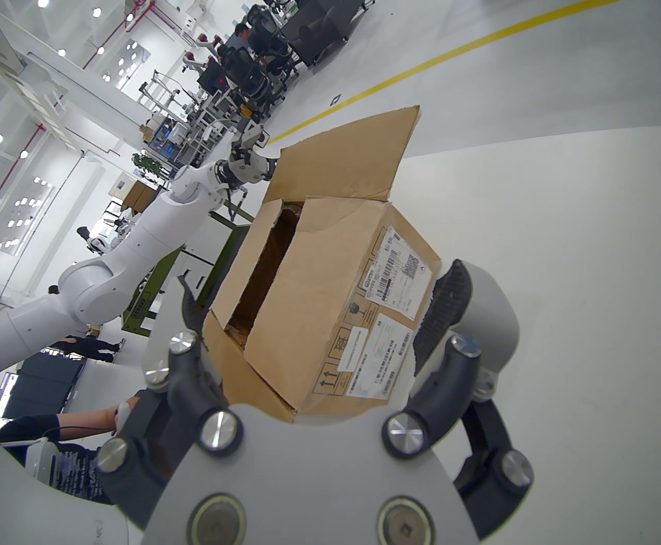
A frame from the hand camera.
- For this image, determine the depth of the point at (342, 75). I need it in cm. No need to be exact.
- roughly 260 centimetres
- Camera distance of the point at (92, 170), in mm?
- roughly 4869 millimetres
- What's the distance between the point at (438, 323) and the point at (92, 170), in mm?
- roughly 7029 millimetres
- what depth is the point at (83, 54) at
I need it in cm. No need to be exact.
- roughly 445 centimetres
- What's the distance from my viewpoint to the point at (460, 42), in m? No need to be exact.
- roughly 1.50 metres
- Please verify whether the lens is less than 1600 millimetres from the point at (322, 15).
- no
